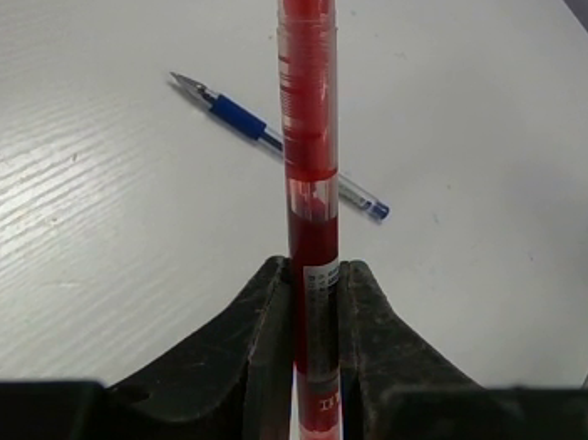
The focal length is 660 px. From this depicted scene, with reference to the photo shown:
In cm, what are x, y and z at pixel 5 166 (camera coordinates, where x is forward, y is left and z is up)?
(26.9, 11.4, 2.2)

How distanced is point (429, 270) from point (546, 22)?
34.5 centimetres

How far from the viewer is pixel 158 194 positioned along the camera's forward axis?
0.984 ft

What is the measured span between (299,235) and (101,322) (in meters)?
0.17

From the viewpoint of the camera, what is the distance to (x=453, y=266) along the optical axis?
1.254ft

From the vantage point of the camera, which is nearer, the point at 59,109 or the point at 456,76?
the point at 59,109

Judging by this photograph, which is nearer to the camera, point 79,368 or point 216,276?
point 79,368

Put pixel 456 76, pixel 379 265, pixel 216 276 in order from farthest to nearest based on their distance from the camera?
pixel 456 76, pixel 379 265, pixel 216 276

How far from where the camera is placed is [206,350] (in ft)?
0.30

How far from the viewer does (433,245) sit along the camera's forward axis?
38.1cm

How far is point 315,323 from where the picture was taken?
130 mm

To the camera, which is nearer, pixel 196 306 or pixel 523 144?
pixel 196 306

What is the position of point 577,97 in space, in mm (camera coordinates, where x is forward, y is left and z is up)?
(560, -251, 108)

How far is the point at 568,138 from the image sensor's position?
0.52 m

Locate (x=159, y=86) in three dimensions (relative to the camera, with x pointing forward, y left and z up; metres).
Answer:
(0.325, 0.065, 0.066)

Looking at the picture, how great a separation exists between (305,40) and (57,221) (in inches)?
7.66

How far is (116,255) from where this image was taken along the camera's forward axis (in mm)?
278

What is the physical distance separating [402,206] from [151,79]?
0.16 metres

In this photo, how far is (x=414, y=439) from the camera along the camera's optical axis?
3.3 centimetres

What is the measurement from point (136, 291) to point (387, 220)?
15.3cm

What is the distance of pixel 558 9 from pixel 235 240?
47.3 cm

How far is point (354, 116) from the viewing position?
15.45 inches

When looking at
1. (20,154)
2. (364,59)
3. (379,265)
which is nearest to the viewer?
(20,154)
